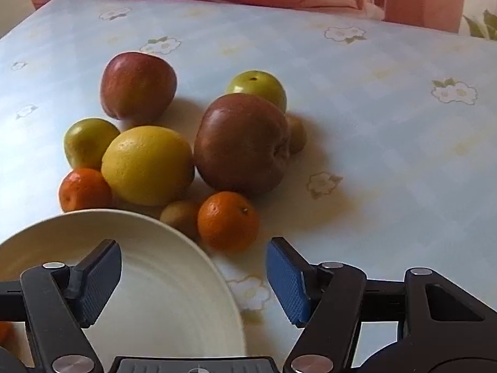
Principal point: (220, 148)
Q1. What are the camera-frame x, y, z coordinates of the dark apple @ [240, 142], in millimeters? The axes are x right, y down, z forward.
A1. [27, -5, 243]

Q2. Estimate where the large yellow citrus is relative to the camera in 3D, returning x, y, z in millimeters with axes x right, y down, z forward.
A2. [-30, 8, 256]

